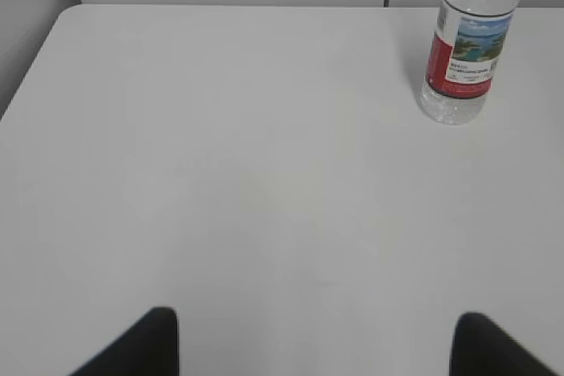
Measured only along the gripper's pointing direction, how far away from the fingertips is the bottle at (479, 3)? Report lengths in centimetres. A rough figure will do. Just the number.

39

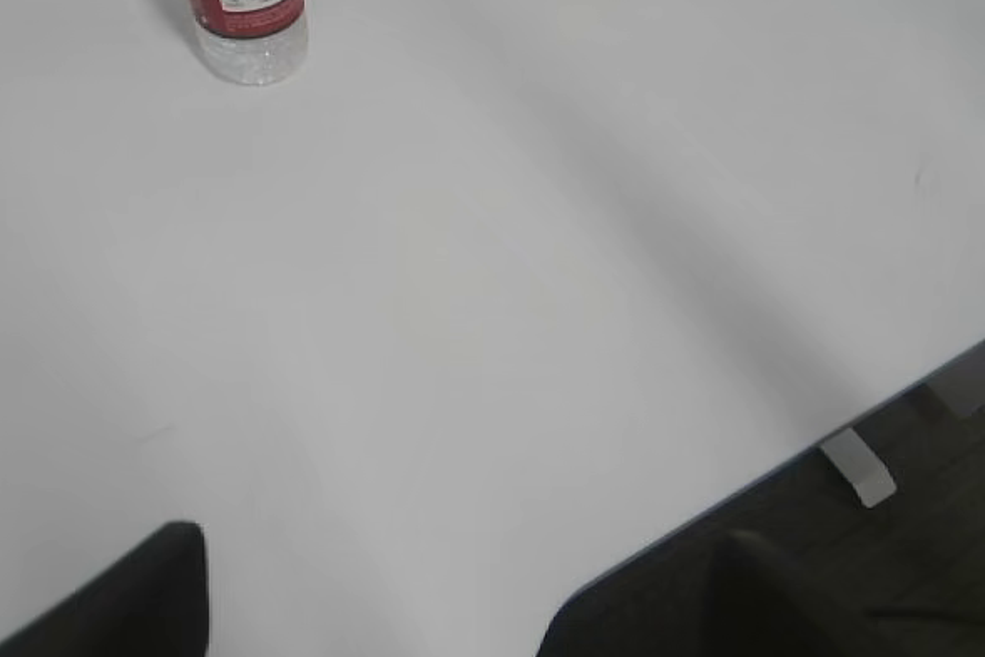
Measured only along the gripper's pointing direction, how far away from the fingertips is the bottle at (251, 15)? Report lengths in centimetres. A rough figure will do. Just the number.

40

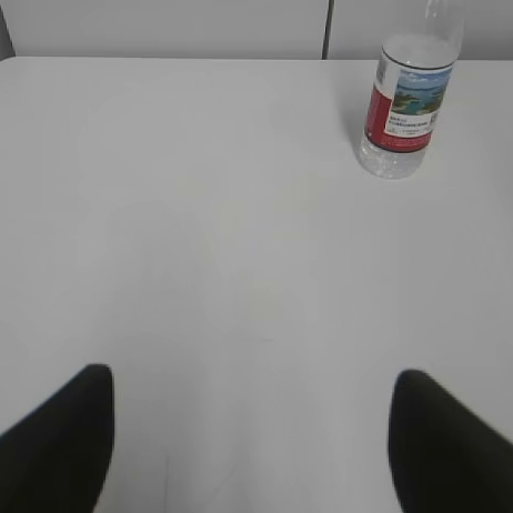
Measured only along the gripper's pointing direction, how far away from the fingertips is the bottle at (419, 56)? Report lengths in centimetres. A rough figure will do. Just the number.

40

